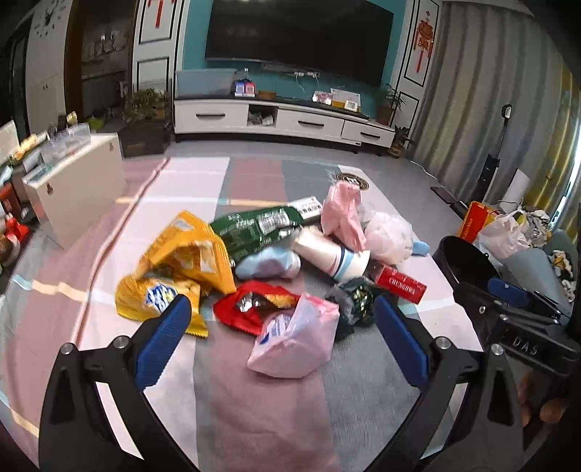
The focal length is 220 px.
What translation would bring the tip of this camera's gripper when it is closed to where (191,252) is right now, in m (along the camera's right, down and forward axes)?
(-0.083, -0.017, 0.066)

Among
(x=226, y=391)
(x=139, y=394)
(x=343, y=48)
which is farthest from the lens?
(x=343, y=48)

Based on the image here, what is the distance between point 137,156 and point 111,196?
1.45 metres

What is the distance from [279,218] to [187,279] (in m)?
0.11

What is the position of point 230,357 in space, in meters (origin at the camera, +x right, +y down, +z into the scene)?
(-0.049, 0.119, 0.187)

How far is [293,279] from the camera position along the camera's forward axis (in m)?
0.27

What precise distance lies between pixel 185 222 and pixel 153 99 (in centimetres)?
186.0

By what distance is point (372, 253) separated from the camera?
10.27 inches

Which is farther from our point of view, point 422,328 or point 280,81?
point 280,81

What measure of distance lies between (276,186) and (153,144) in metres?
1.47

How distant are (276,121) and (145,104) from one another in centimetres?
114.4

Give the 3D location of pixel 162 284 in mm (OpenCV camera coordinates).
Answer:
(-107, 46, 178)

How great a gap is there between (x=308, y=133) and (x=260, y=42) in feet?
3.12

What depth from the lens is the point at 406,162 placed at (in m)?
2.23

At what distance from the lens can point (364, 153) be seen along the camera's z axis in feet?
6.75

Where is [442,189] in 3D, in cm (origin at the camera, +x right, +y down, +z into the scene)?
(164.2, -44.9, 181.2)

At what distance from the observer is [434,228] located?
1.23m

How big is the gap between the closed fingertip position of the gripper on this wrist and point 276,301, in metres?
0.06

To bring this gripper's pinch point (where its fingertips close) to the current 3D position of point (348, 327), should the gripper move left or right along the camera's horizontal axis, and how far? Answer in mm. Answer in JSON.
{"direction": "right", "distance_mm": 65}

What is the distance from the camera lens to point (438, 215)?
1.40 metres

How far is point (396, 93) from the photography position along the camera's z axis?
181.2 centimetres

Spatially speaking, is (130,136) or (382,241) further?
(130,136)

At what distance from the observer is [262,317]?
188mm

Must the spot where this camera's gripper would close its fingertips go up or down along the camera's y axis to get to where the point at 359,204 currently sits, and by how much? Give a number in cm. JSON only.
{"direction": "up", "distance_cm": 7.2}

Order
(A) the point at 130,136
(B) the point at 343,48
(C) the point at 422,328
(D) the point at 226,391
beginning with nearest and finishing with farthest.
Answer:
(C) the point at 422,328, (D) the point at 226,391, (A) the point at 130,136, (B) the point at 343,48

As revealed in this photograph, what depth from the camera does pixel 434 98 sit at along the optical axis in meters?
1.76

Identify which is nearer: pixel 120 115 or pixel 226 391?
pixel 226 391
